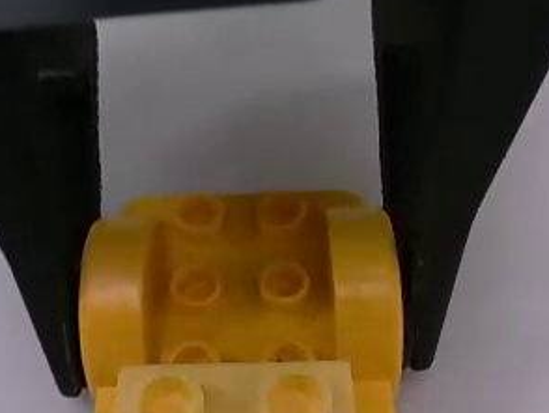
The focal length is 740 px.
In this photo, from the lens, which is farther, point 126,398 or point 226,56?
point 226,56

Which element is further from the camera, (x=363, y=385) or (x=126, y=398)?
(x=363, y=385)

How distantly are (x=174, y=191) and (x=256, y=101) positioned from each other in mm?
35

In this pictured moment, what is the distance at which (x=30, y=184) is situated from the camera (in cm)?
11.2

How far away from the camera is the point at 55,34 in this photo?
0.383ft

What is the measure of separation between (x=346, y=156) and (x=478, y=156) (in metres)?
0.07

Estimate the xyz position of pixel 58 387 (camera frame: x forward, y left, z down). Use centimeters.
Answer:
(13.8, 4.2, 3.5)

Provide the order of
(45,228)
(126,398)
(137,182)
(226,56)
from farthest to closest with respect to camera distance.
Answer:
(226,56) > (137,182) > (45,228) > (126,398)

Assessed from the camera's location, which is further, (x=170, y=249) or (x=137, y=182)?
(x=137, y=182)

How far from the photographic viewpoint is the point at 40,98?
0.359 feet

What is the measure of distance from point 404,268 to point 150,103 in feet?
0.30

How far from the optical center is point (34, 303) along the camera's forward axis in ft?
0.41

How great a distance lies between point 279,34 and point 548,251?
0.306 feet

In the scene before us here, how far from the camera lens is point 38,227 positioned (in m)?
0.12

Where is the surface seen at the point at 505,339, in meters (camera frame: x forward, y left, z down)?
(0.149, -0.046, 0.027)

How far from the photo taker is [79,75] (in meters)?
0.13

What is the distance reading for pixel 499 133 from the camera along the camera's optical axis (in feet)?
0.37

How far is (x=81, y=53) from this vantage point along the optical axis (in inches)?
5.23

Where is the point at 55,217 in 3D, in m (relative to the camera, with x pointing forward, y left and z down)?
(0.118, 0.036, 0.002)

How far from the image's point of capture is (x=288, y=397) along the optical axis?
0.314 feet

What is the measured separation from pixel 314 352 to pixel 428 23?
56mm

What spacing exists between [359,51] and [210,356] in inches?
4.26

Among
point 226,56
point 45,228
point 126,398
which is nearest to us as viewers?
point 126,398
